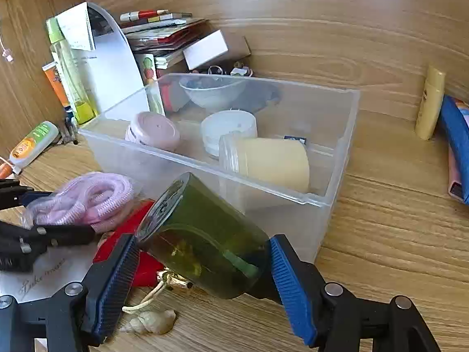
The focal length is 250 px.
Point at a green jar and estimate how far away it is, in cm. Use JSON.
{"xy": [206, 236], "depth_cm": 9.5}
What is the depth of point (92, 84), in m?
0.41
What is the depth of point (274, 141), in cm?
19.0
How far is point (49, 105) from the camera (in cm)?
43.6
